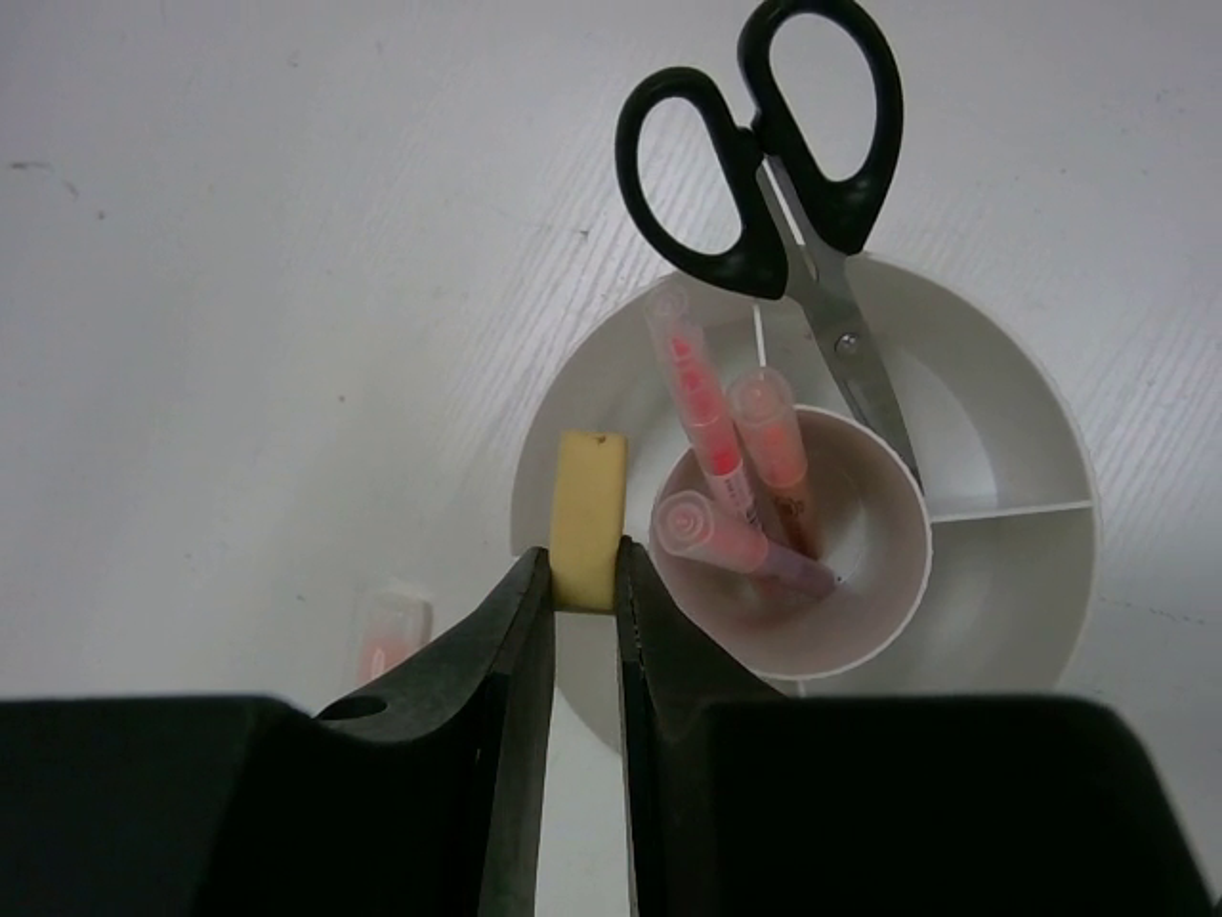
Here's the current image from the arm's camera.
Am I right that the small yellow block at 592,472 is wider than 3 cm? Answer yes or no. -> no
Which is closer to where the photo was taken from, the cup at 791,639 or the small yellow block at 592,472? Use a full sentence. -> Comparing the cup at 791,639 with the small yellow block at 592,472, the nearer to the camera is the small yellow block.
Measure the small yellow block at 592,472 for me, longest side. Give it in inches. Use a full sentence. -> The overall length of the small yellow block at 592,472 works out to 1.3 in.
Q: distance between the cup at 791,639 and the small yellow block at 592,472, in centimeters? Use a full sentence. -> The segment joining the cup at 791,639 and the small yellow block at 592,472 has a length of 9.1 cm.
